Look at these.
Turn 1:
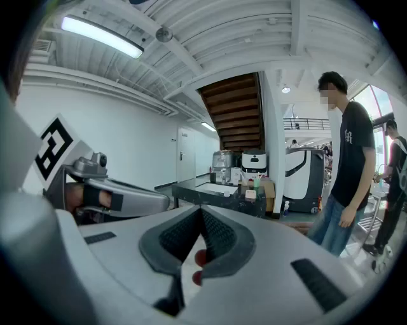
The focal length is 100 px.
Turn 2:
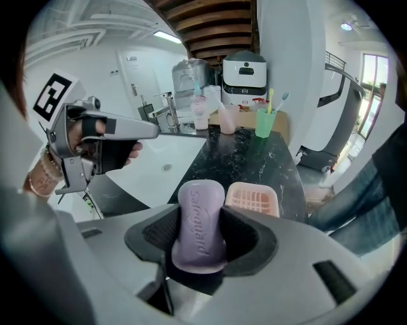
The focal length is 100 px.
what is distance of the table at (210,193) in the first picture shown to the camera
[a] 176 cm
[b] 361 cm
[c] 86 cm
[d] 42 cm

[c] 86 cm

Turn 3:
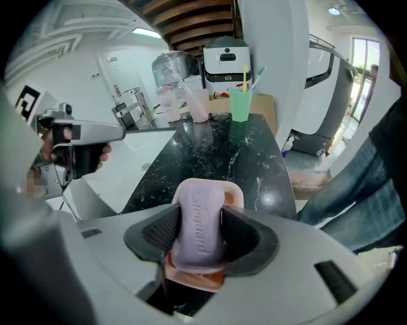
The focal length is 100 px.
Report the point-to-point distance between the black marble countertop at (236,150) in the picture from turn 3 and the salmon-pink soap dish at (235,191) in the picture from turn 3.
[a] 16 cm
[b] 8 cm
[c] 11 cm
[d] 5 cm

[c] 11 cm

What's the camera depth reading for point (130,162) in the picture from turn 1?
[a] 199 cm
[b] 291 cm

[a] 199 cm

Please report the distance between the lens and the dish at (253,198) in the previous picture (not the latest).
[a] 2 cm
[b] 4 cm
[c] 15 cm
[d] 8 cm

[c] 15 cm

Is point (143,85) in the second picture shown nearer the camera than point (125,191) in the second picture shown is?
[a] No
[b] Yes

[a] No

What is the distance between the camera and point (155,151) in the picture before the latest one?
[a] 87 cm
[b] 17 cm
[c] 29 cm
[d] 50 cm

[d] 50 cm

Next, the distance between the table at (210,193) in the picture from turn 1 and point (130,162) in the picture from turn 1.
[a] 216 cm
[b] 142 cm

[a] 216 cm

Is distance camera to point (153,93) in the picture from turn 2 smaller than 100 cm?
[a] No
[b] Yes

[a] No

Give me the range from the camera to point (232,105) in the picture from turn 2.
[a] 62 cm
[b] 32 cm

[b] 32 cm

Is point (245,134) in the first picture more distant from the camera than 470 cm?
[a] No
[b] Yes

[a] No

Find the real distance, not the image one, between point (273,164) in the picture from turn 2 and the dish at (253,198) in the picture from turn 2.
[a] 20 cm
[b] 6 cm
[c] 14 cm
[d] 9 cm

[c] 14 cm

